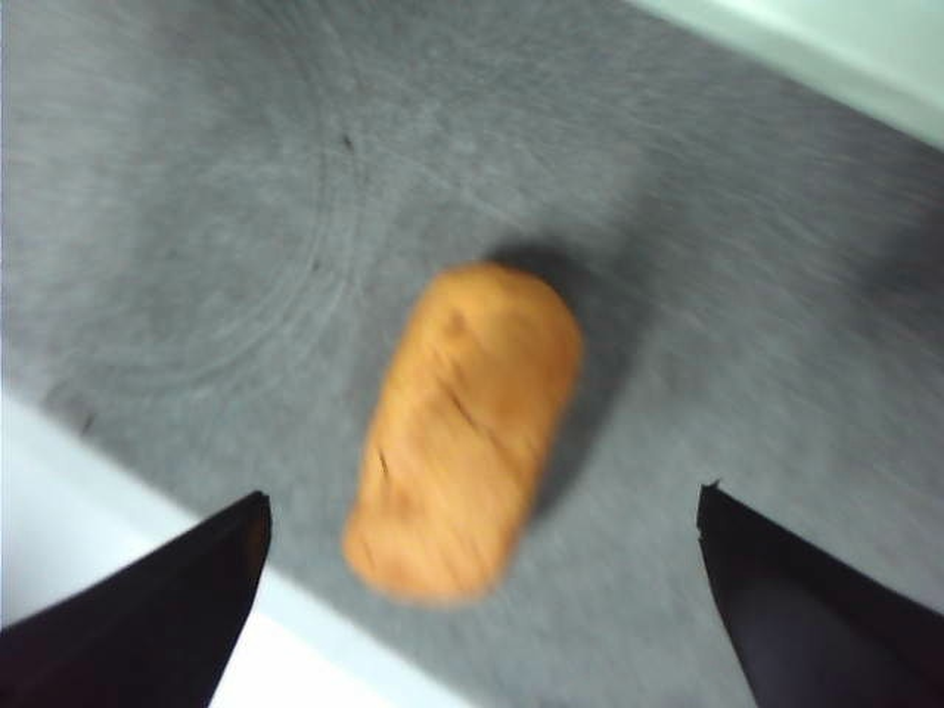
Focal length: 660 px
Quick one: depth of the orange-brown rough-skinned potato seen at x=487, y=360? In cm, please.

16.2 cm

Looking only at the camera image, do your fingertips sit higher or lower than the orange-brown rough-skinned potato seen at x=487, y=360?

lower

